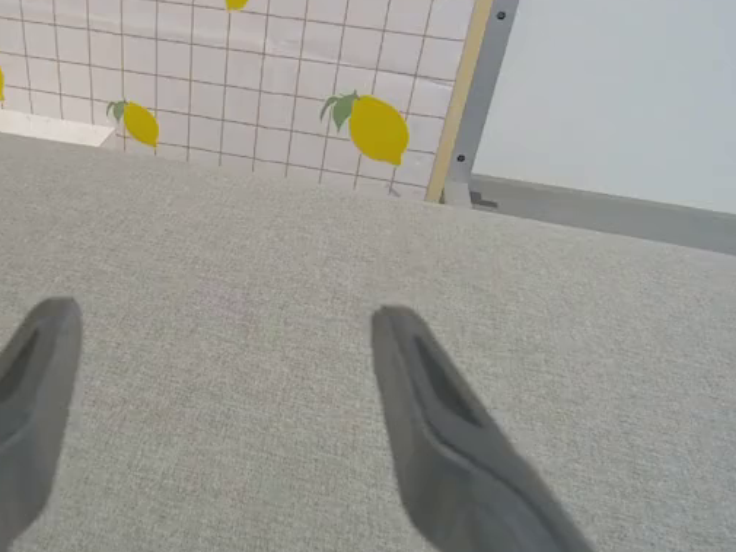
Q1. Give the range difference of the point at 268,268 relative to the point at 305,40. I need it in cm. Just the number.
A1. -53.4

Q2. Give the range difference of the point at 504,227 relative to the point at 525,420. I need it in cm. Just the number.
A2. 15.0

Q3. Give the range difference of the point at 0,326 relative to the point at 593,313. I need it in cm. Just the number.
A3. -10.2

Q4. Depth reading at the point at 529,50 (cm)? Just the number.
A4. 106.3

